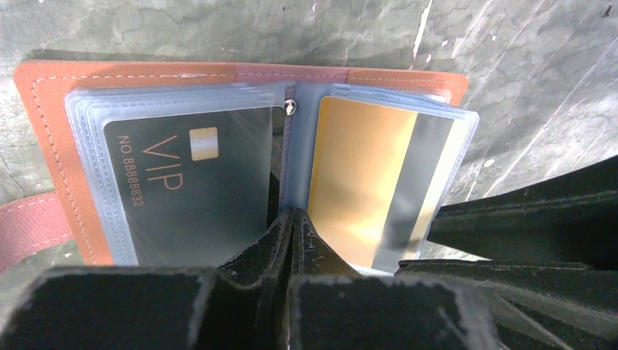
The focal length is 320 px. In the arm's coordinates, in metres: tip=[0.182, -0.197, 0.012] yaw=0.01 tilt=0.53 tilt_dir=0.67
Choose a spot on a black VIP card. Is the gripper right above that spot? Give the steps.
Black VIP card: at (189, 182)
Spot straight below the gripper: (291, 208)
Offset right in the image ≈ -0.043 m
Offset up in the image ≈ 0.038 m
Image right, in the arm's axes = (cos(yaw), sin(yaw)) = (cos(0.01), sin(0.01)) = (1.000, 0.010)
Image up, in the arm's axes = (-sin(yaw), cos(yaw)) = (-0.010, 1.000)
Move = offset right × image right + offset up × image up = -0.043 × (1.000, 0.010) + 0.038 × (-0.010, 1.000) = (-0.043, 0.038) m
New position = tip + move = (0.182, -0.197) + (-0.043, 0.038) = (0.139, -0.159) m
Length of the move = √((-0.043)² + 0.038²) = 0.057 m
Lined up (within 0.02 m)? 0.057 ≥ 0.02, so no
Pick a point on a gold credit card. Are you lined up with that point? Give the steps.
Gold credit card: at (364, 182)
Spot straight below the gripper: (291, 208)
Offset right in the image ≈ 0.024 m
Offset up in the image ≈ 0.023 m
Image right, in the arm's axes = (cos(yaw), sin(yaw)) = (cos(0.01), sin(0.01)) = (1.000, 0.010)
Image up, in the arm's axes = (-sin(yaw), cos(yaw)) = (-0.010, 1.000)
Move = offset right × image right + offset up × image up = 0.024 × (1.000, 0.010) + 0.023 × (-0.010, 1.000) = (0.024, 0.023) m
New position = tip + move = (0.182, -0.197) + (0.024, 0.023) = (0.206, -0.174) m
Length of the move = √(0.024² + 0.023²) = 0.033 m
Lined up (within 0.02 m)? 0.033 ≥ 0.02, so no
